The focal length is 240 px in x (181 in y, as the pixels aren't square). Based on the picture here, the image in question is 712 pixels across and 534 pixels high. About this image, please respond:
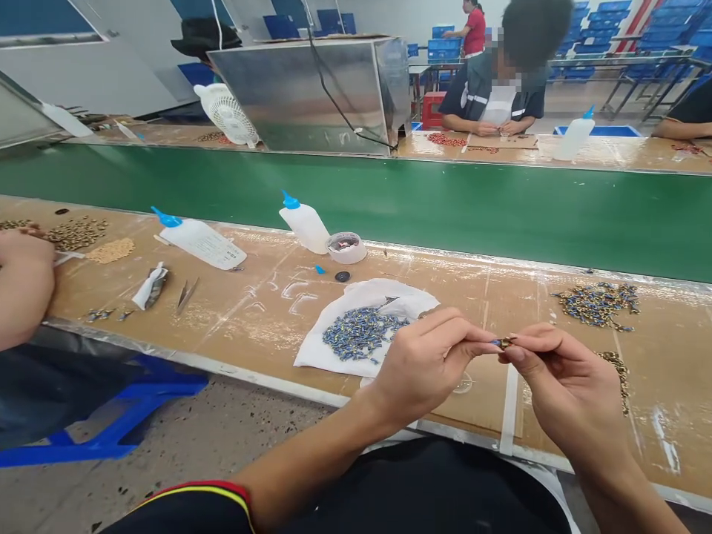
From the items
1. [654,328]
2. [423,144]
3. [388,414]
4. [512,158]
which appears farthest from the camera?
[423,144]

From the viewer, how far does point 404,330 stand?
18.4cm

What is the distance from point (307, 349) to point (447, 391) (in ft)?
1.036

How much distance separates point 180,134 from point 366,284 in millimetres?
1816

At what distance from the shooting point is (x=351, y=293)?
1.566ft

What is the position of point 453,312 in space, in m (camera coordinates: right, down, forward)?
(0.081, 0.052, 0.185)

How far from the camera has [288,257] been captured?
0.638 meters

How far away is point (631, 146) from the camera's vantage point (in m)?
0.719

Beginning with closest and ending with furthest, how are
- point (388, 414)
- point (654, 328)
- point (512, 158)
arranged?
point (388, 414) < point (654, 328) < point (512, 158)

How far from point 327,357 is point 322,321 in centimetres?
8.3

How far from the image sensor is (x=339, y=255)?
0.558 meters

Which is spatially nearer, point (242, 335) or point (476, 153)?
point (242, 335)

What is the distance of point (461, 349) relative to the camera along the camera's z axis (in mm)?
179

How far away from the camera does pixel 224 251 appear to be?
2.025 feet

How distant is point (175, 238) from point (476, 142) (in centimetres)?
115.5

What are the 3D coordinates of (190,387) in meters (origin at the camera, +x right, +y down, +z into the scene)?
(-0.739, 0.738, 1.289)

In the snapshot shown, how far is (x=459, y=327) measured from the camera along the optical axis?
0.551 ft

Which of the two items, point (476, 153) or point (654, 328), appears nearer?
point (654, 328)

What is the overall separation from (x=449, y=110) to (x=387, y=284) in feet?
4.060

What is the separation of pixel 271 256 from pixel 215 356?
299 millimetres

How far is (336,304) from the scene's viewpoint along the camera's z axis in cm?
47.9

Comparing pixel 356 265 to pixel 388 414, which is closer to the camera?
pixel 388 414

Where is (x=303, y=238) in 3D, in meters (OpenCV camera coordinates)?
(-0.110, -0.083, 0.561)
